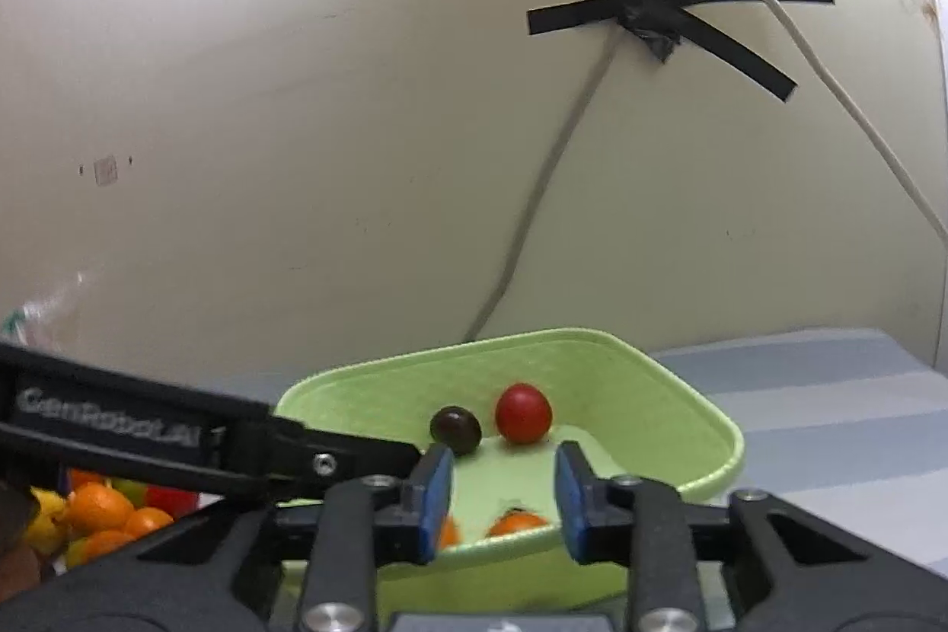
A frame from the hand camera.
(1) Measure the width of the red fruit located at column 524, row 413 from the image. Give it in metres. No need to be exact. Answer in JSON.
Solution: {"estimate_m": 0.03}
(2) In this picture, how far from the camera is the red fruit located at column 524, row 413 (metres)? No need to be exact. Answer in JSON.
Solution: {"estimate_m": 0.27}
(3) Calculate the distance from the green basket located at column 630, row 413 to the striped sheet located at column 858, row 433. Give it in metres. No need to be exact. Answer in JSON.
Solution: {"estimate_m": 0.12}
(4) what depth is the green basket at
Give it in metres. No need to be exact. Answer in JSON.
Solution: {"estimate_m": 0.25}
